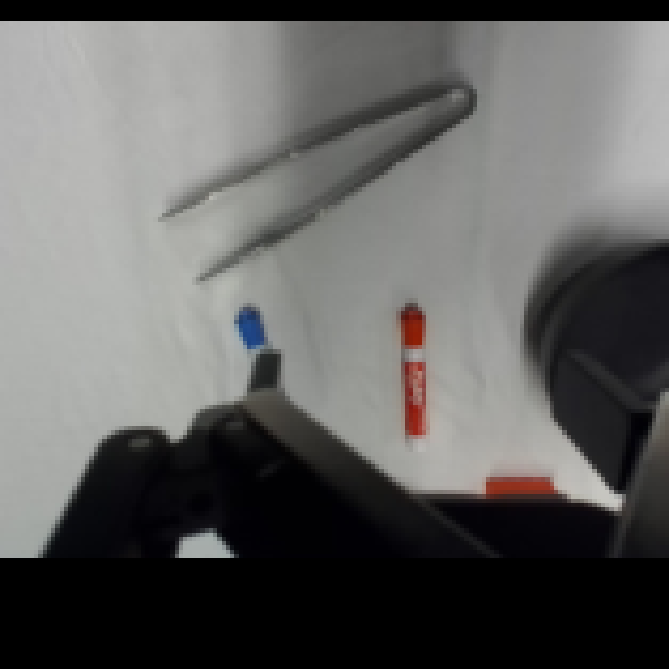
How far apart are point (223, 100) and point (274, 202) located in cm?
7.9

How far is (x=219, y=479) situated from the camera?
0.104m

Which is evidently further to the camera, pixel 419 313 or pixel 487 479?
pixel 487 479

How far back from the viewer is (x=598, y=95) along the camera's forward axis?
0.358 m

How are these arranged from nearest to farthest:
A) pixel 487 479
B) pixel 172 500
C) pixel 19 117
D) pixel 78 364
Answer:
pixel 172 500 → pixel 19 117 → pixel 78 364 → pixel 487 479

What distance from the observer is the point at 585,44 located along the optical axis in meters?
0.345

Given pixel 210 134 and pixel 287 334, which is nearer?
pixel 210 134

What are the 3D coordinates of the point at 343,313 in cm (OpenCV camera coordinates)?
(0.7, -1.8, 41.3)

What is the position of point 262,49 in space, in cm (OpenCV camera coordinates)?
(-4.9, -19.6, 33.7)

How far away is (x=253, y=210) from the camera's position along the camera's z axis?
379mm

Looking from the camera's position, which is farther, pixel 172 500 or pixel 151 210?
pixel 151 210

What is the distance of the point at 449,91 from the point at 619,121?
0.125 m

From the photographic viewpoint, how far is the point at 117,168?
363mm

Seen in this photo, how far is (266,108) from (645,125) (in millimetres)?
272

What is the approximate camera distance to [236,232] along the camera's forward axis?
0.385 meters

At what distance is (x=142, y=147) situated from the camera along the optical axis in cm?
35.8

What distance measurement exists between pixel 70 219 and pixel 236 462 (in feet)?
1.138

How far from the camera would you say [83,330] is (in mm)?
410

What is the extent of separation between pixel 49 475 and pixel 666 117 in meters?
0.574

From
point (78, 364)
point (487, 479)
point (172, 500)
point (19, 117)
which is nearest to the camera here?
point (172, 500)

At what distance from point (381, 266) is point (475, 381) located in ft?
0.426

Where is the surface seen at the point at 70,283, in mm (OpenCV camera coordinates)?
(-207, -40, 395)

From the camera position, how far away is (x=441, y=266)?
1.317 ft
